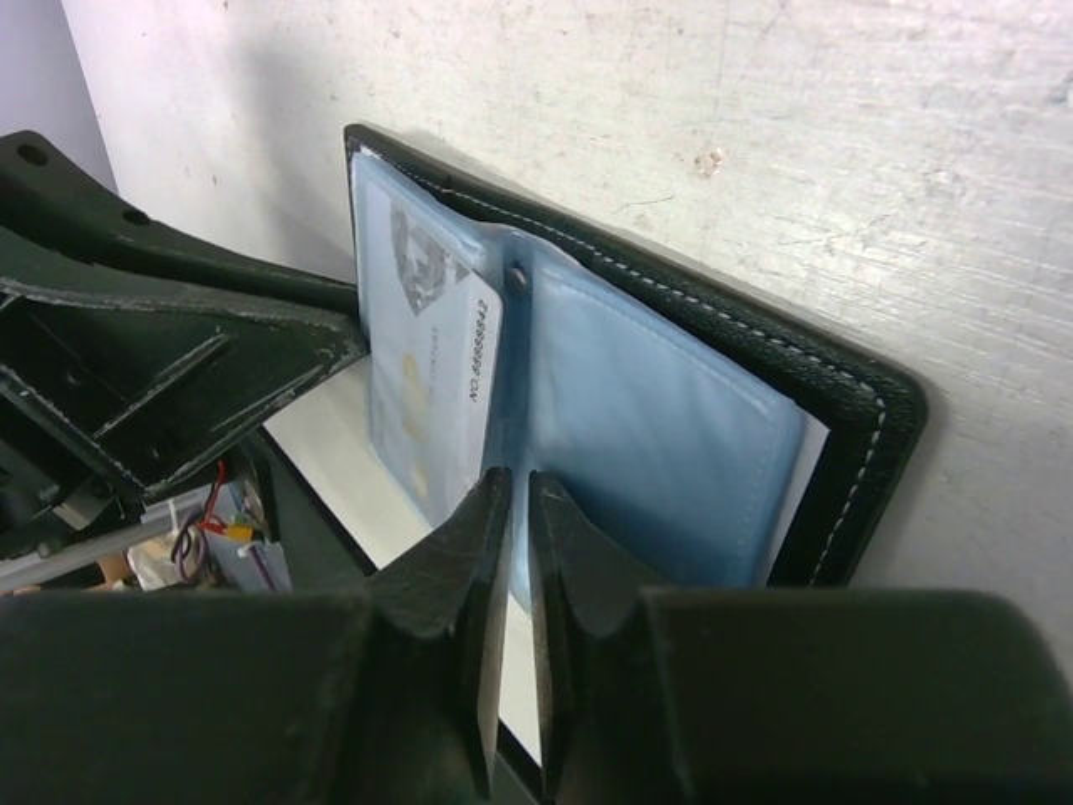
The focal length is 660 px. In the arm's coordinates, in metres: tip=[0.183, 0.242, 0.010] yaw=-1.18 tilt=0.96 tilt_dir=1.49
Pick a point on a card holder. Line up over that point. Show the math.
Card holder: at (735, 443)
Spot straight below the gripper: (522, 482)
Offset right in the image ≈ 0.054 m
Offset up in the image ≈ 0.038 m
Image right, in the arm's axes = (cos(yaw), sin(yaw)) = (cos(-1.18), sin(-1.18)) = (0.381, -0.925)
Image up, in the arm's axes = (-sin(yaw), cos(yaw)) = (0.925, 0.381)
Move = offset right × image right + offset up × image up = 0.054 × (0.381, -0.925) + 0.038 × (0.925, 0.381) = (0.056, -0.035) m
Goal = tip + move = (0.183, 0.242) + (0.056, -0.035) = (0.239, 0.207) m
Distance to move = √(0.056² + (-0.035)²) = 0.066 m
Lined up to begin with (within 0.02 m)? 0.066 ≥ 0.02, so no
